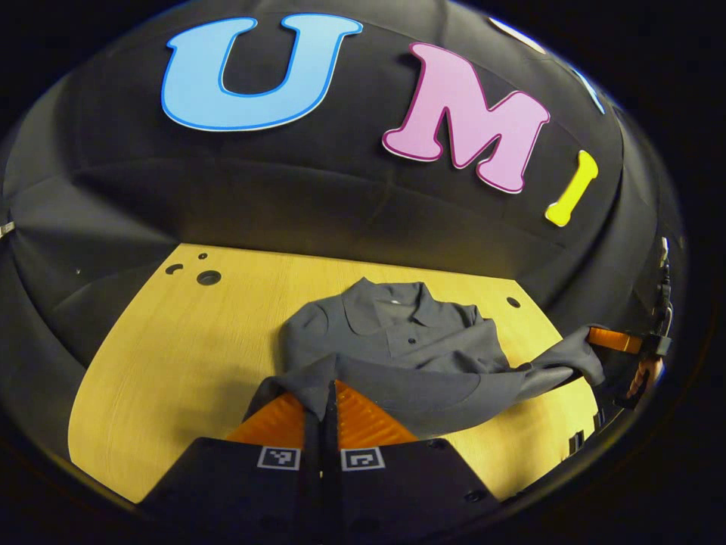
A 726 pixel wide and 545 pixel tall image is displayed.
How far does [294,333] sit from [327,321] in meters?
0.073

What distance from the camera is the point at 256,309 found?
1.334ft

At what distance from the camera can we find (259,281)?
1.560ft

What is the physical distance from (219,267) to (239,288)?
9.8 centimetres

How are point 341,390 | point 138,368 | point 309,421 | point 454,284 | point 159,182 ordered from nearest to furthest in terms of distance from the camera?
1. point 309,421
2. point 341,390
3. point 138,368
4. point 159,182
5. point 454,284

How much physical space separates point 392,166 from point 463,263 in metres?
0.387

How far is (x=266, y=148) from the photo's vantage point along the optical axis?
33.7 centimetres

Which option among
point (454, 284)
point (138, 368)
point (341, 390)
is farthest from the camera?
point (454, 284)

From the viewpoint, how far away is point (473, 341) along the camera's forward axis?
17.65 inches

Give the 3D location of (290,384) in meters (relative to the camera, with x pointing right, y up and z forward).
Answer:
(-0.038, -0.071, 0.118)

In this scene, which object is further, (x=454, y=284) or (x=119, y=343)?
(x=454, y=284)

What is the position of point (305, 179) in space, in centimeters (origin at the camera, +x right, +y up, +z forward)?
(-9.8, 19.5, 40.3)

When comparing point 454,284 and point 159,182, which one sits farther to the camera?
point 454,284

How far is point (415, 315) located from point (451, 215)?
0.865 feet

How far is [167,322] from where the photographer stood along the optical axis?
31.0 centimetres

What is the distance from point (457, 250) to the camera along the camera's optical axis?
607 millimetres

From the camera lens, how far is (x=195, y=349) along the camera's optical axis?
290 mm

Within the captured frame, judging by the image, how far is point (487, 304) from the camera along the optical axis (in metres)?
0.615

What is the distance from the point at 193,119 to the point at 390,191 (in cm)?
39.2

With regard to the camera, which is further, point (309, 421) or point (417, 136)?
point (417, 136)

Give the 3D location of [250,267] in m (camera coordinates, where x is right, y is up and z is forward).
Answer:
(-0.252, 0.014, 0.505)

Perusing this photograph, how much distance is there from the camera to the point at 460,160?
39.9 cm

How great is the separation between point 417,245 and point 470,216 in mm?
156
